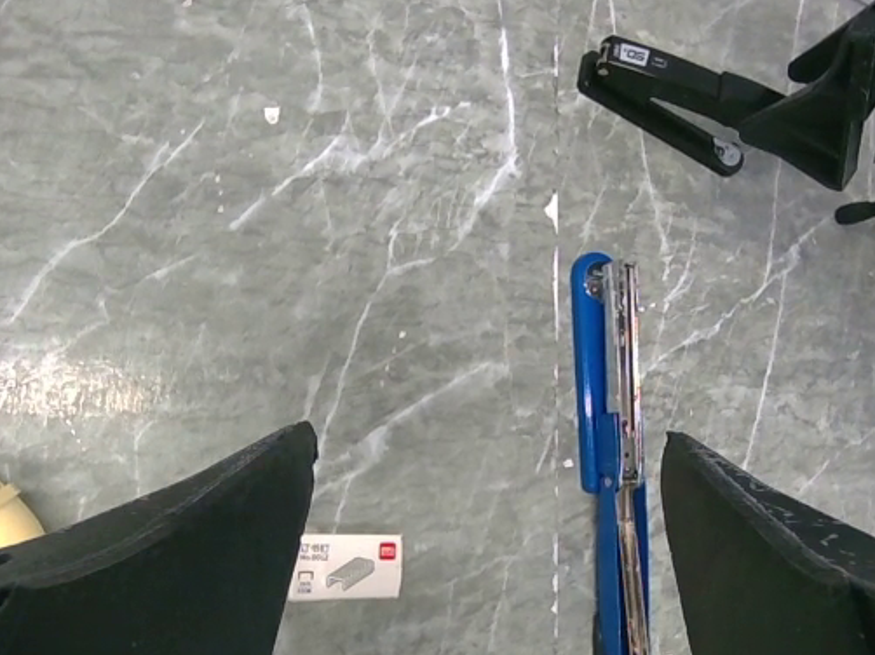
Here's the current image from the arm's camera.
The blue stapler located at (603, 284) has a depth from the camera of 17.0 in.
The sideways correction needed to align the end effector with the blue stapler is 2.3 in to the right.
